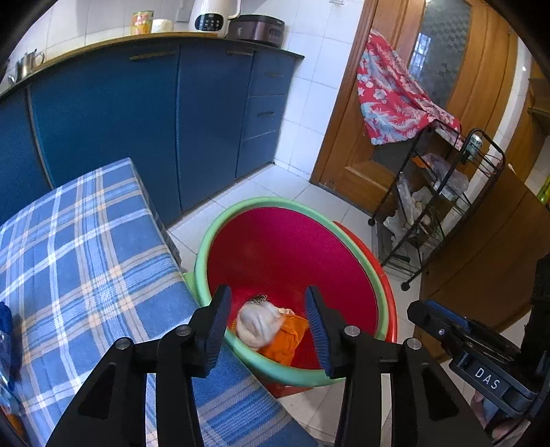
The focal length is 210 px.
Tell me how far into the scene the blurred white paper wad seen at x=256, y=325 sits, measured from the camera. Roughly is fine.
about 36 cm

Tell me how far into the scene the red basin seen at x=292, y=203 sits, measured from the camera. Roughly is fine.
about 31 cm

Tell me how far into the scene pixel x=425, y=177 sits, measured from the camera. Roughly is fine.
about 67 cm

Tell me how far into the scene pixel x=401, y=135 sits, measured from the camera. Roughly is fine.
about 73 cm

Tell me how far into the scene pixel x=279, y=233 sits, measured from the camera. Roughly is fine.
about 34 cm

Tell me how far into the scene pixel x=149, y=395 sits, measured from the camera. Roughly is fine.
about 11 cm

